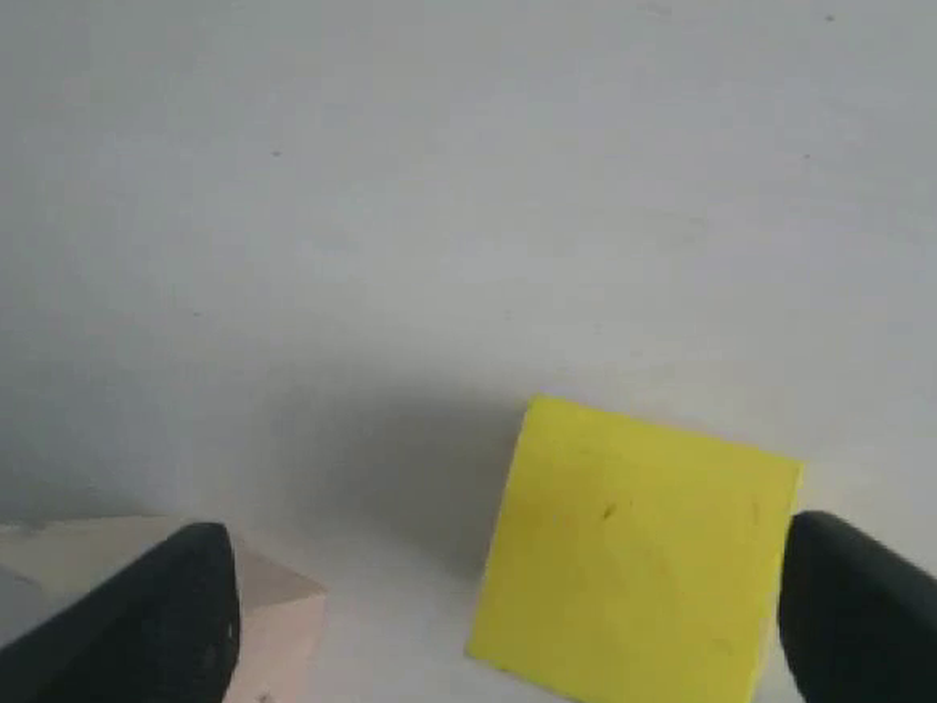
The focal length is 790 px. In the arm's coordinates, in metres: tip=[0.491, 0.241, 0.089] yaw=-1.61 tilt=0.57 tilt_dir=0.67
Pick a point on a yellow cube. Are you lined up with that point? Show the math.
Yellow cube: at (629, 573)
Where the gripper would land: (592, 531)
Error right in the image ≈ 0.007 m
Error up in the image ≈ -0.008 m
Image right, in the arm's axes = (cos(yaw), sin(yaw)) = (cos(-1.61), sin(-1.61)) = (-0.039, -0.999)
Image up, in the arm's axes = (-sin(yaw), cos(yaw)) = (0.999, -0.039)
Move = error right × image right + error up × image up = 0.007 × (-0.039, -0.999) + (-0.008) × (0.999, -0.039) = (-0.008, -0.007) m
Target = tip + move = (0.491, 0.241) + (-0.008, -0.007) = (0.483, 0.234) m
Distance to move = √((-0.008)² + (-0.007)²) = 0.011 m
Lined up (within 0.02 m)? 0.011 < 0.02, so yes
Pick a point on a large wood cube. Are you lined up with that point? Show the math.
Large wood cube: at (270, 644)
Where the gripper would land: (592, 531)
Error right in the image ≈ -0.105 m
Error up in the image ≈ -0.045 m
Image right, in the arm's axes = (cos(yaw), sin(yaw)) = (cos(-1.61), sin(-1.61)) = (-0.039, -0.999)
Image up, in the arm's axes = (-sin(yaw), cos(yaw)) = (0.999, -0.039)
Move = error right × image right + error up × image up = -0.105 × (-0.039, -0.999) + (-0.045) × (0.999, -0.039) = (-0.041, 0.107) m
Target = tip + move = (0.491, 0.241) + (-0.041, 0.107) = (0.450, 0.348) m
Distance to move = √((-0.041)² + 0.107²) = 0.115 m
Lined up (within 0.02 m)? 0.115 ≥ 0.02, so no
